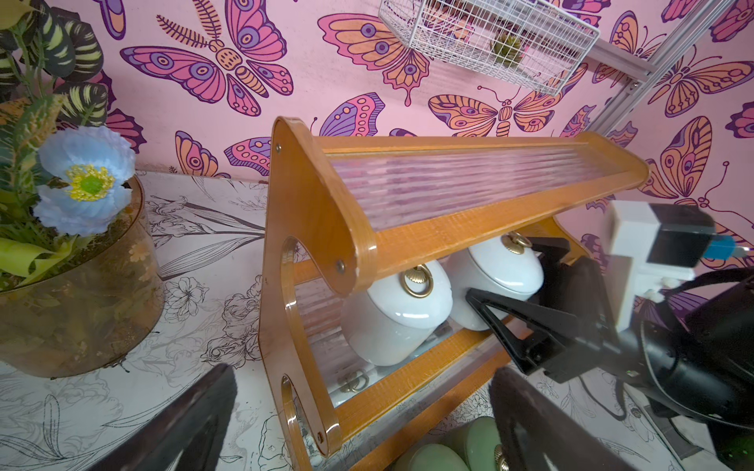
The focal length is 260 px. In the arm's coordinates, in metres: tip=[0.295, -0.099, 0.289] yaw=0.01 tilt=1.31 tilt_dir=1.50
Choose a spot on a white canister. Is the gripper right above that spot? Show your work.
White canister: at (391, 316)
Where the gripper would land: below the image
Offset right in the image ~ 0.035 m
Offset up in the image ~ 0.060 m
Image right, in the arm's axes = (cos(yaw), sin(yaw)) = (cos(0.01), sin(0.01)) = (1.000, 0.010)
Image up, in the arm's axes = (-sin(yaw), cos(yaw)) = (-0.010, 1.000)
Move = offset right * image right + offset up * image up = 0.035 * (1.000, 0.010) + 0.060 * (-0.010, 1.000) = (0.034, 0.060) m
Target = tip + move = (0.295, -0.099) + (0.034, 0.060) = (0.329, -0.039) m
Length of the move = sqrt(0.034**2 + 0.060**2) = 0.069 m
Lined up (within 0.02 m)? 0.069 >= 0.02, so no
